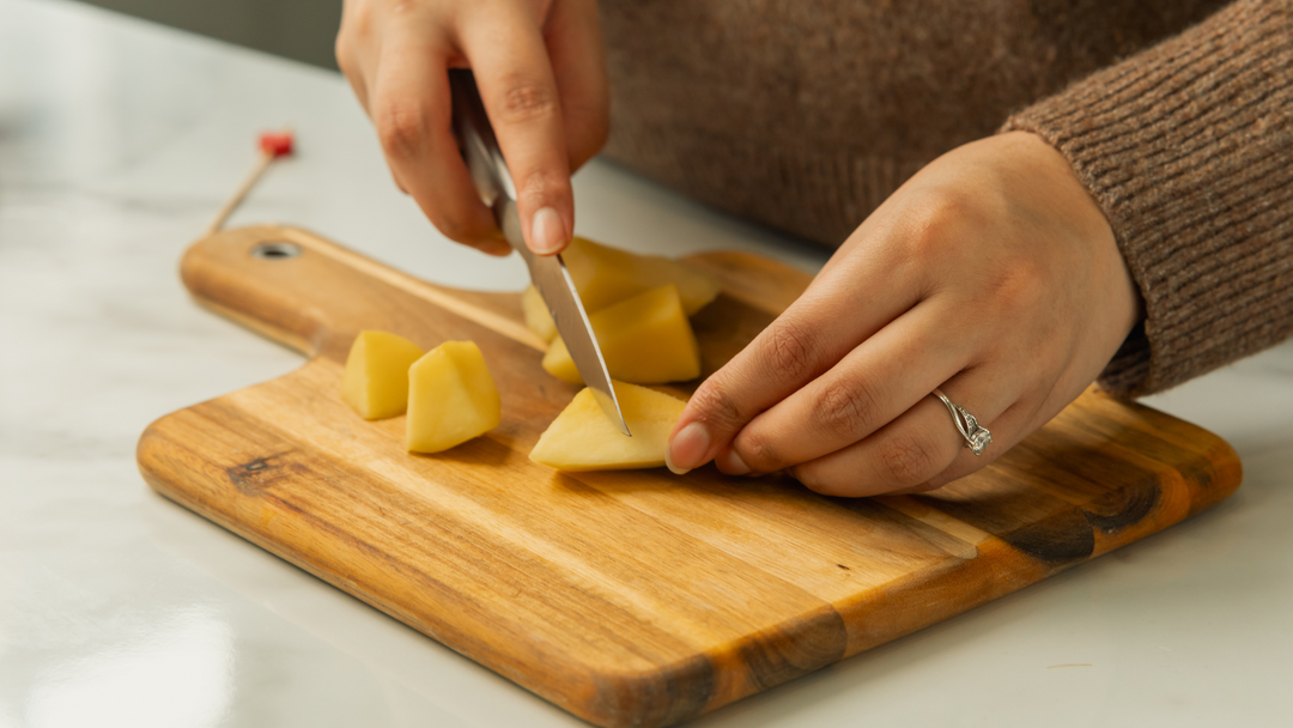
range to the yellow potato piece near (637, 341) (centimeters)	54.6
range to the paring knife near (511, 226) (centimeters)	55.1
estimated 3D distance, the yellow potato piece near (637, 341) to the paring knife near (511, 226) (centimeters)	5.4
